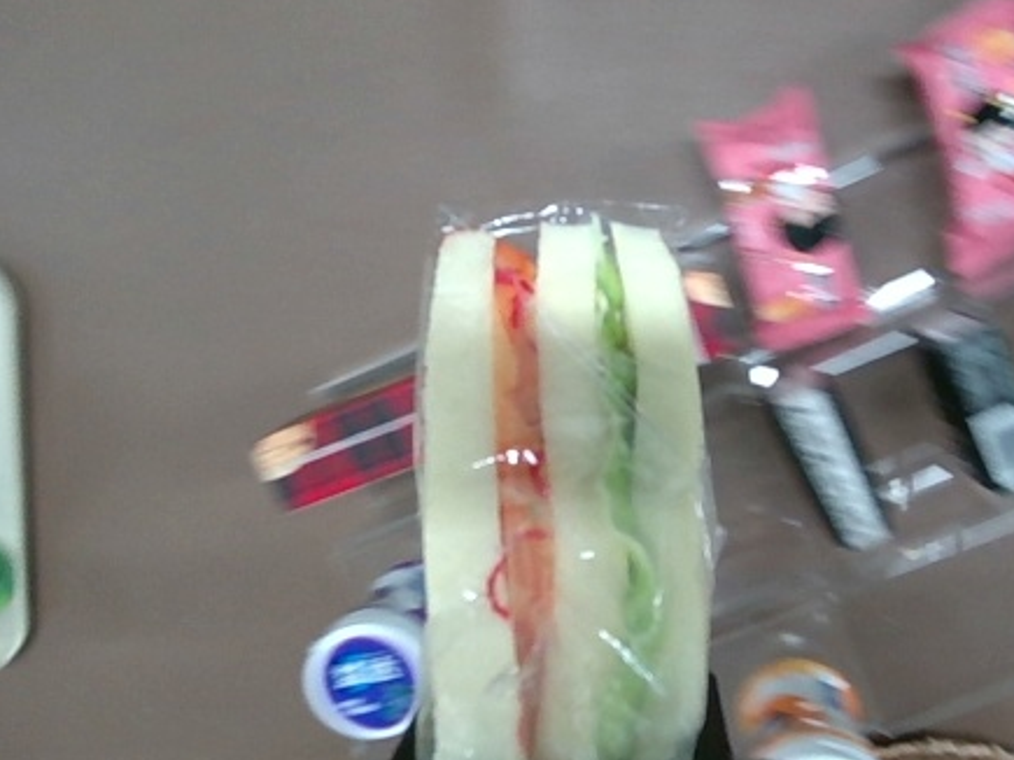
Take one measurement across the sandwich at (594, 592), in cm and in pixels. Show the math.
Physical span: about 4.3 cm
Edges: (430, 592), (707, 592)
Span in the image = 707 - 430 = 277 px
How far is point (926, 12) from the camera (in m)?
0.482
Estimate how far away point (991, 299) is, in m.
0.496
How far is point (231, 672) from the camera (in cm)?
57.8
